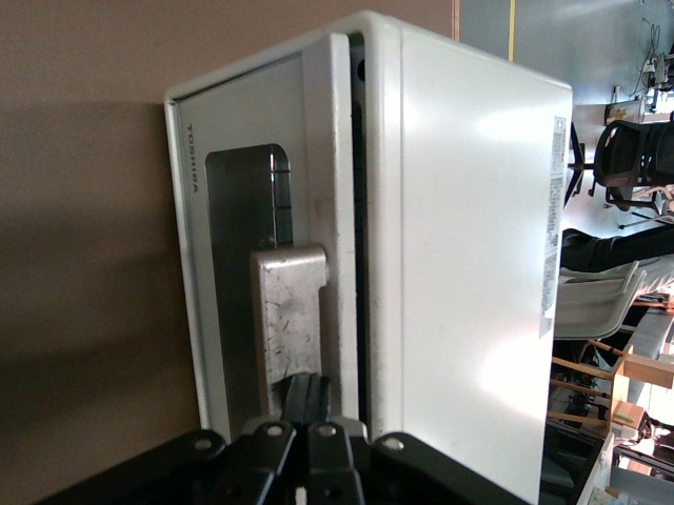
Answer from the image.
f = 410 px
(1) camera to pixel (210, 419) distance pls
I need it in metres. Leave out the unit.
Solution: 0.302
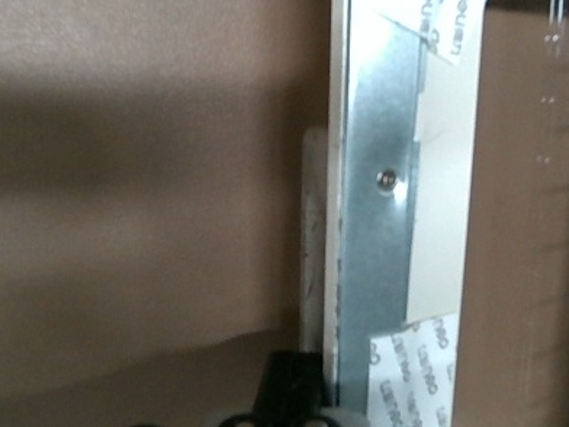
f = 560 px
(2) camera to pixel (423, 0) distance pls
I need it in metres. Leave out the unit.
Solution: 0.119
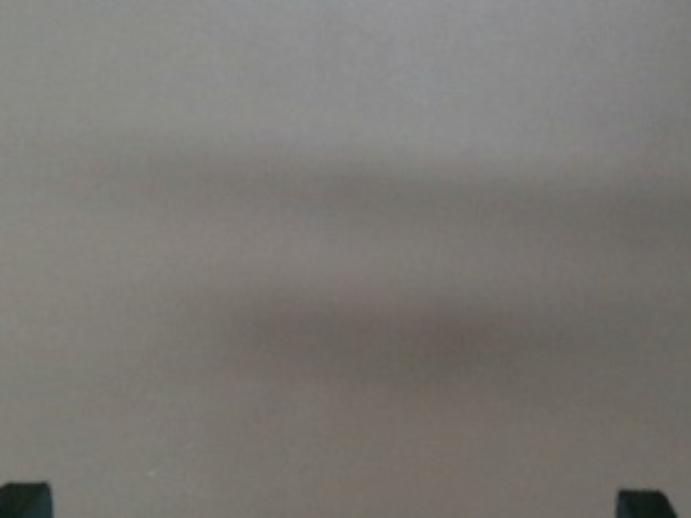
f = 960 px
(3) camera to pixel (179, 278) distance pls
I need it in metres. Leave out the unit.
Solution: 0.559
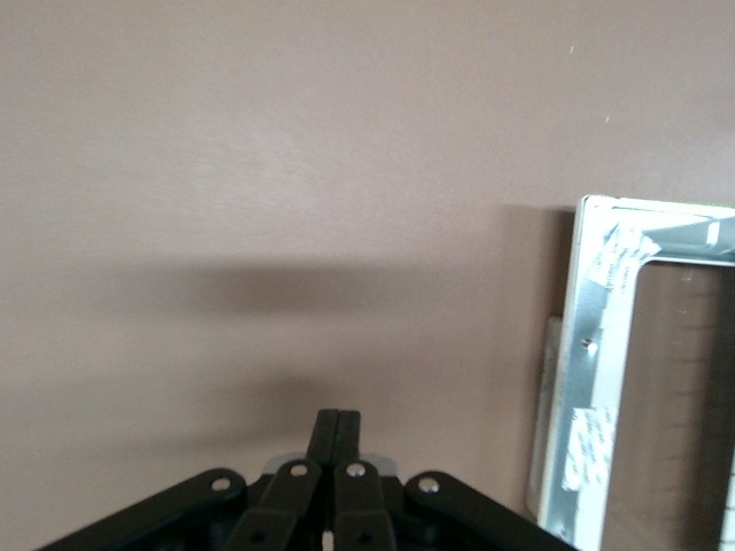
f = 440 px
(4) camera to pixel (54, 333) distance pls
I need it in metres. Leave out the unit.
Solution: 0.236
